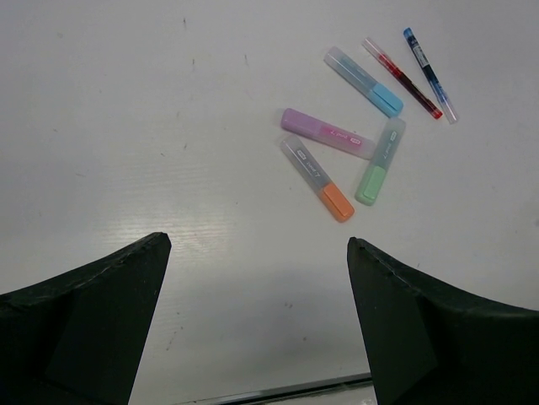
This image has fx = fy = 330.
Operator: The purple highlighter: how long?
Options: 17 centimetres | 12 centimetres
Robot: 12 centimetres
